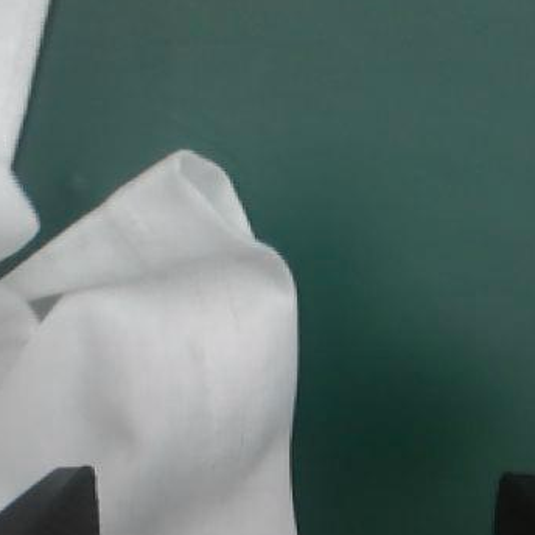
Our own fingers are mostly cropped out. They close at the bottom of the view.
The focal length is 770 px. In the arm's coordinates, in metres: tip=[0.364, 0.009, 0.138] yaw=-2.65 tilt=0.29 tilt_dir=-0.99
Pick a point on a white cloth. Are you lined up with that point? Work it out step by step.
White cloth: at (131, 355)
Spot straight below the gripper: (300, 441)
Error right in the picture ≈ -0.037 m
Error up in the picture ≈ 0.022 m
Picture right, in the arm's axes = (cos(yaw), sin(yaw)) = (cos(-2.65), sin(-2.65)) = (-0.882, -0.472)
Picture up, in the arm's axes = (-sin(yaw), cos(yaw)) = (0.472, -0.882)
Move = error right · picture right + error up · picture up = -0.037 · (-0.882, -0.472) + 0.022 · (0.472, -0.882) = (0.043, -0.002) m
Target = tip + move = (0.364, 0.009) + (0.043, -0.002) = (0.407, 0.007) m
Distance to move = √(0.043² + (-0.002)²) = 0.043 m
Lined up (within 0.02 m)? 0.043 ≥ 0.02, so no
